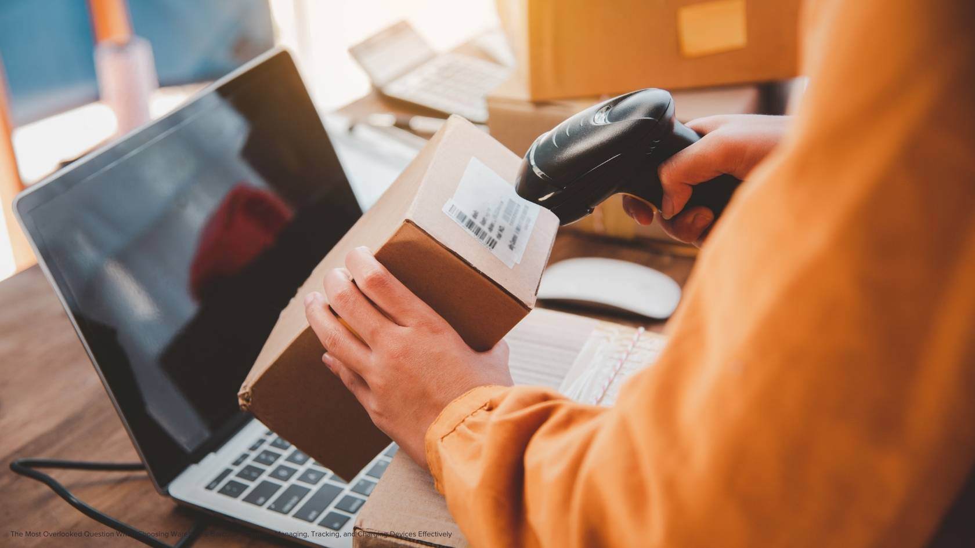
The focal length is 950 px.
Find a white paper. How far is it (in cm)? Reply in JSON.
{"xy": [493, 213], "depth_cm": 55.5}
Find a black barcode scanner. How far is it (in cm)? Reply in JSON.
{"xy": [611, 158], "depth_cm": 55.9}
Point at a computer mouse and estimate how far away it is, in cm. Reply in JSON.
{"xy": [610, 286], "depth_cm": 77.2}
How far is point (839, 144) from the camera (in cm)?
34.3
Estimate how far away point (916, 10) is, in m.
0.333
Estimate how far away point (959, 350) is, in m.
0.342
